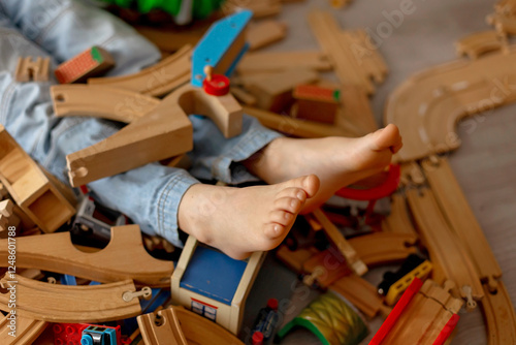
From where this photo was taken, how far away is the red wooden block @ x=85, y=65? (Unit: cm) Just the number.
79

is the camera less than 29 centimetres away from the point at x=236, y=274
True or false?
false

What distance separates the point at x=368, y=198 from the camera? (Unit: cm) Just the number.
76

From the camera's point of view, which is nearer: the point at x=497, y=155 or the point at x=279, y=169?
point at x=279, y=169

